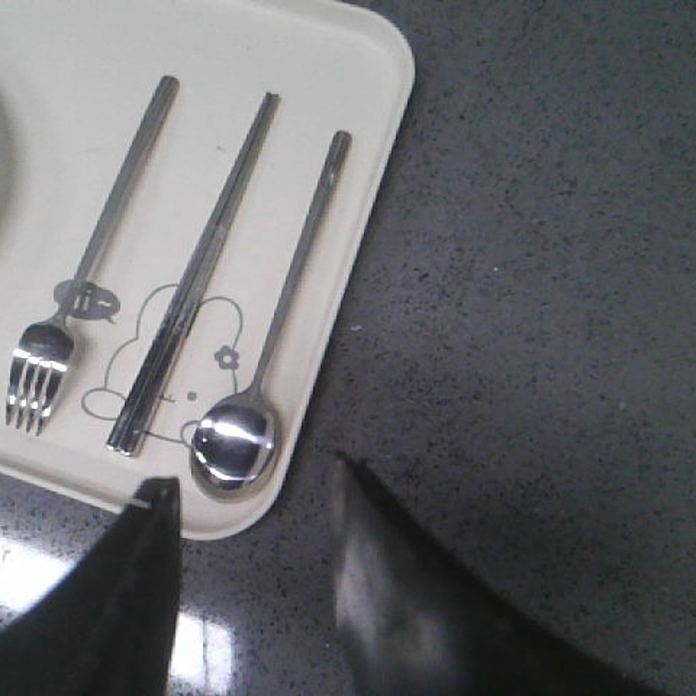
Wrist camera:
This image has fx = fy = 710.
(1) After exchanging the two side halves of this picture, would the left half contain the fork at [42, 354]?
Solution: No
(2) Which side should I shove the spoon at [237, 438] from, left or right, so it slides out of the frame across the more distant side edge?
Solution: Left
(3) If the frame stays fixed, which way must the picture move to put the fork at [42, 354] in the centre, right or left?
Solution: Right
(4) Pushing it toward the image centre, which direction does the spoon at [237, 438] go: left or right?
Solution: Right
